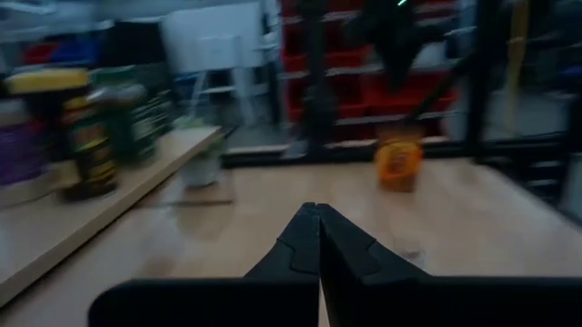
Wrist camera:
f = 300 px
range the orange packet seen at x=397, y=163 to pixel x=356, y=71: 1.50m
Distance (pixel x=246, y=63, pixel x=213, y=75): 0.49m
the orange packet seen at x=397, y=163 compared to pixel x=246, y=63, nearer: the orange packet seen at x=397, y=163
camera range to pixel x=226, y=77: 3.91m
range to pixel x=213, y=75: 3.91m
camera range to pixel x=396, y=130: 0.52m
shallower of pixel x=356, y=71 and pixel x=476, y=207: pixel x=476, y=207
